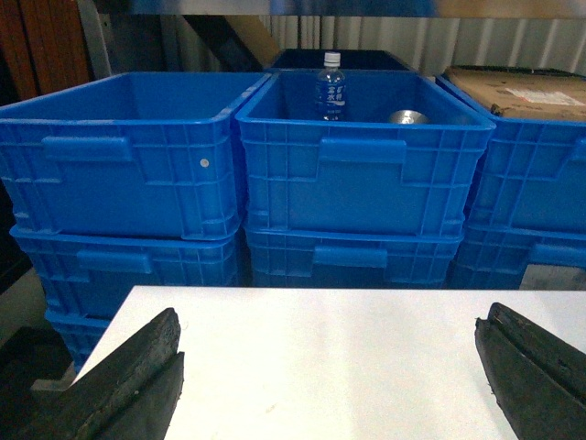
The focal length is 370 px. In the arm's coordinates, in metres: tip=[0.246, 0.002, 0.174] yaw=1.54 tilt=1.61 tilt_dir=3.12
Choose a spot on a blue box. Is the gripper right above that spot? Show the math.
Blue box: pixel (364, 174)
Where the gripper would land: below the picture
Gap right in the picture ≈ 0.073 m
Gap up in the picture ≈ 0.367 m
Picture right, in the arm's axes = (cos(yaw), sin(yaw)) = (cos(1.54), sin(1.54)) = (0.031, 1.000)
Picture up, in the arm's axes = (-sin(yaw), cos(yaw)) = (-1.000, 0.031)
Move = gap right × picture right + gap up × picture up = 0.073 × (0.031, 1.000) + 0.367 × (-1.000, 0.031) = (-0.365, 0.084) m
Goal = tip + move = (0.246, 0.002) + (-0.365, 0.084) = (-0.119, 0.086) m
Length of the move = √((-0.365)² + 0.084²) = 0.375 m
Lined up (within 0.02 m)? 0.375 ≥ 0.02, so no
